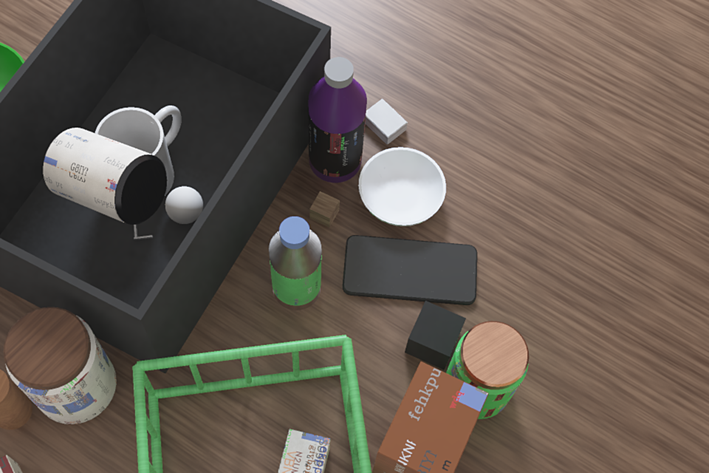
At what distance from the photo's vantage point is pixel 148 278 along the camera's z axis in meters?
1.11

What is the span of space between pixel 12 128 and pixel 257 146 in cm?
26.9

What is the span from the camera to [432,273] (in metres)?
1.12

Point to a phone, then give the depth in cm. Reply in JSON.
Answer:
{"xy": [410, 270], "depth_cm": 112.3}

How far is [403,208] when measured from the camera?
3.807 ft

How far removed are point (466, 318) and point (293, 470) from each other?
0.27 metres

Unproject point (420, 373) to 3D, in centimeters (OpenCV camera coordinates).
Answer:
(6.1, 12.7, 91.3)

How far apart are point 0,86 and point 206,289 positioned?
39.0 cm

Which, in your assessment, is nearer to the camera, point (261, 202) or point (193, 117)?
point (261, 202)

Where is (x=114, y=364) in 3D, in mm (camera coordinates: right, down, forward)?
(-261, 139, 1072)

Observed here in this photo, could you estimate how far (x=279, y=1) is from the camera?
1285 mm

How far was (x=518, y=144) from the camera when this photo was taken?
1.21m

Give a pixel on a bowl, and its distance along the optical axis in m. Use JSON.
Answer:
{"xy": [402, 186], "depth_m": 1.173}

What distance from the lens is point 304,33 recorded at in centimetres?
108.5

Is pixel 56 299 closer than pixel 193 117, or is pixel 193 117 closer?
pixel 56 299

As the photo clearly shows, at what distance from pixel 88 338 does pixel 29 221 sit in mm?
250

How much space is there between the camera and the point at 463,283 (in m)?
1.12

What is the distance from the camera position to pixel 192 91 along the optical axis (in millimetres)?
1219
